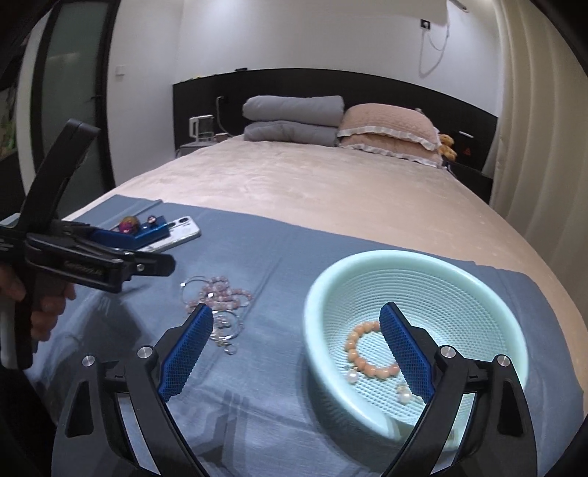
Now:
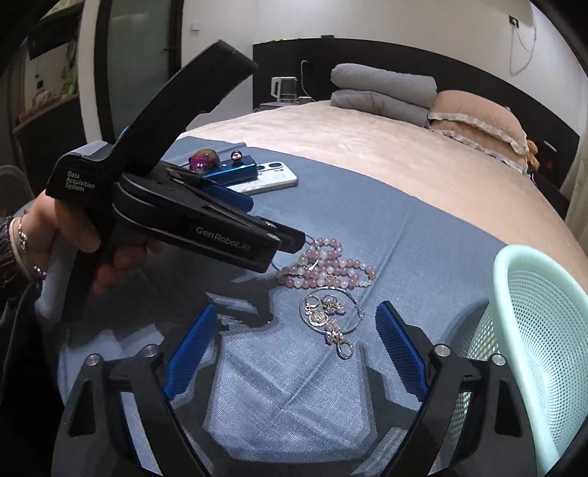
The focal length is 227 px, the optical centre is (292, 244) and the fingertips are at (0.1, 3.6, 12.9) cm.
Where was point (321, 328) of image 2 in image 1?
[213, 337]
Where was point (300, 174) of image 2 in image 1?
[202, 225]
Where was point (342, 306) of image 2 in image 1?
[228, 321]
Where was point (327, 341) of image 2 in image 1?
[218, 344]
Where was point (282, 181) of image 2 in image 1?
[188, 235]
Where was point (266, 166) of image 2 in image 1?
[177, 222]
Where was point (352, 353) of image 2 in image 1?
[236, 350]
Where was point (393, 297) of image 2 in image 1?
[267, 310]
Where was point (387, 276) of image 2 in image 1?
[264, 295]
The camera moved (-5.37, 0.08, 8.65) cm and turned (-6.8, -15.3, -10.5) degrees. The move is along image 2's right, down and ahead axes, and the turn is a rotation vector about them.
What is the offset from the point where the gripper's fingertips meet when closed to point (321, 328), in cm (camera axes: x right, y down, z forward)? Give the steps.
Match in image 1: (213, 337)
Lens distortion: too large to triangulate
Estimated depth ≈ 14.4 cm
Right of the camera ≈ 1.9 cm
Down from the camera ≈ 5.7 cm
From the fingertips = (right, down, depth) - fingertips = (1.9, 5.7, 14.4) - (0.1, 3.6, 12.9) = (1.8, 2.1, 1.5) cm
Between the fingers? no
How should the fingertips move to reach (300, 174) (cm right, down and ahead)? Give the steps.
Match in image 1: (202, 225)
Lens distortion: too large to triangulate
Estimated depth ≈ 32.4 cm
Right of the camera ≈ 1.1 cm
Down from the camera ≈ -10.4 cm
From the fingertips = (right, down, depth) - fingertips = (1.1, -10.4, 32.4) - (0.1, 3.6, 12.9) = (1.0, -14.0, 19.5) cm
Between the fingers? no
